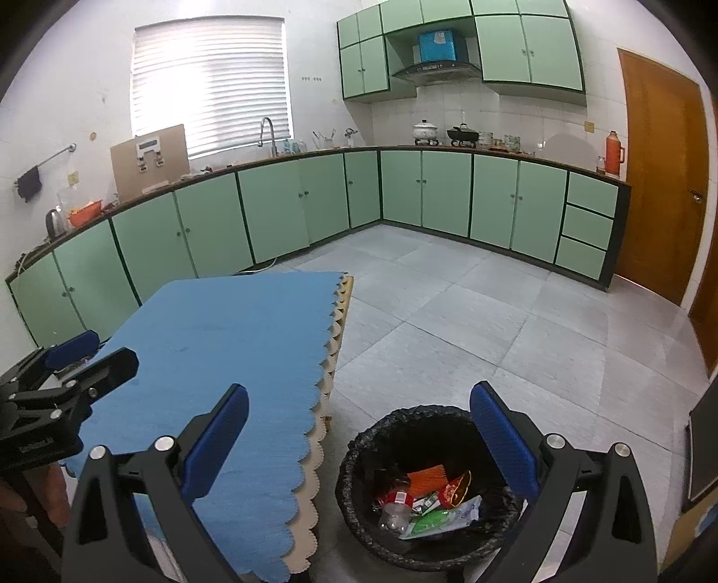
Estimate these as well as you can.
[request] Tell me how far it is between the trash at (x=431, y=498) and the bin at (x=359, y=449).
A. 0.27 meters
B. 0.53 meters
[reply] A.
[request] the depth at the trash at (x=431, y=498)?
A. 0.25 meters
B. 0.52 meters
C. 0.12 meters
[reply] B.
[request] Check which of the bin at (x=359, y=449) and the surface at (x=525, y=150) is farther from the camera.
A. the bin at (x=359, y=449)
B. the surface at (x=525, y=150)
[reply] B.
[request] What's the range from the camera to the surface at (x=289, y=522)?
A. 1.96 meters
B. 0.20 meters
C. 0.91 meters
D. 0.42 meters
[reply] B.
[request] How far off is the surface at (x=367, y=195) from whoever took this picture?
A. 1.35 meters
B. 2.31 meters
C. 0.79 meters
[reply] B.
